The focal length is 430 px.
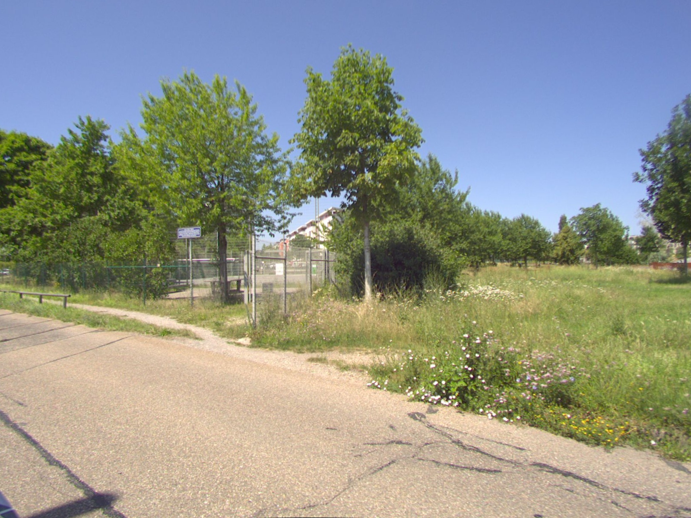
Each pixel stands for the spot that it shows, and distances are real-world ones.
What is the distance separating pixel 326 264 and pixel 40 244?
2410 cm

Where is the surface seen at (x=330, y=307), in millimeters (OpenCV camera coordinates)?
(-321, 1011, 9149)

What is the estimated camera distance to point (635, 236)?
82513mm

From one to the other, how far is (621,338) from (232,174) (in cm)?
1381

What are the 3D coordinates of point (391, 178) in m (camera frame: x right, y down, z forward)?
(1.12, -1.96, 10.84)

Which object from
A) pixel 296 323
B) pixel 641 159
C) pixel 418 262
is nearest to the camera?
pixel 296 323

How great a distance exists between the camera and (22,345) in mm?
7963

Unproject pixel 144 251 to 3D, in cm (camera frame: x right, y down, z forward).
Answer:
(-909, -32, 1886)

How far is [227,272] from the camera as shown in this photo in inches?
649

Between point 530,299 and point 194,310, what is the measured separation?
9677mm

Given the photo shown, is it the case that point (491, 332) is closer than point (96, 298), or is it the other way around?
point (491, 332)

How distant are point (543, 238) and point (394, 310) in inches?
2825

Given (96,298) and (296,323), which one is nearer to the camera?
(296,323)

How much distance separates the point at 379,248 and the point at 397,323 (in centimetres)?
497

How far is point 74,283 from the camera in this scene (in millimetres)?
23035

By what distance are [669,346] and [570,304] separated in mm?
6083

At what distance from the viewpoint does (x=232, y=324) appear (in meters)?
11.0

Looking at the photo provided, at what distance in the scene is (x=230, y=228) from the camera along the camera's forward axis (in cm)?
1822

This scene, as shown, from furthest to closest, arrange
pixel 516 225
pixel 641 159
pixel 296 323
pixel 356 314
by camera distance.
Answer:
pixel 516 225, pixel 641 159, pixel 356 314, pixel 296 323

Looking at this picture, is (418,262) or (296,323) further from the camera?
(418,262)

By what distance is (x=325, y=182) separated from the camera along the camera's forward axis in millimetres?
11092

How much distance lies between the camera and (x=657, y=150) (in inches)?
940

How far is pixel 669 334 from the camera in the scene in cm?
752
